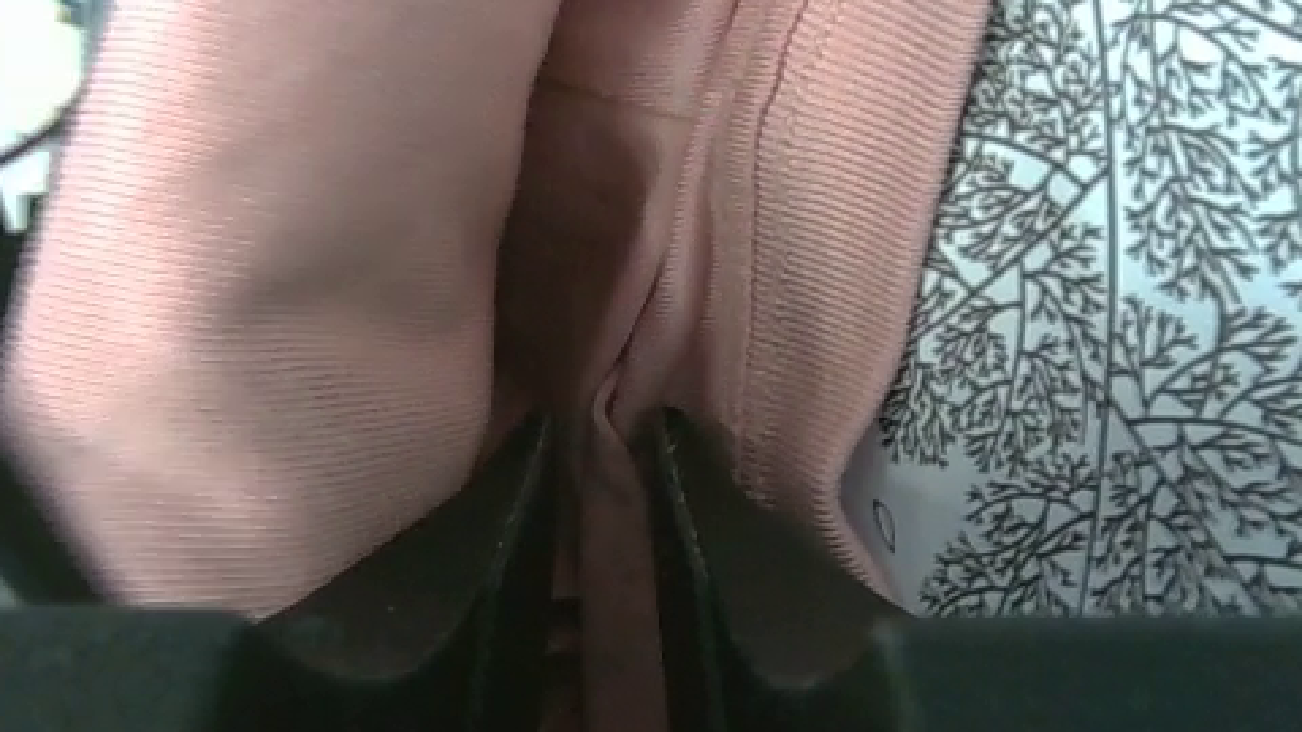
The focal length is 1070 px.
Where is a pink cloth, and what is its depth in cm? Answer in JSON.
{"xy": [400, 39], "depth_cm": 8.6}
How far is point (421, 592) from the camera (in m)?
0.083
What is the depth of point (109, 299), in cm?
7.9
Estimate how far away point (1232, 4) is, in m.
0.081
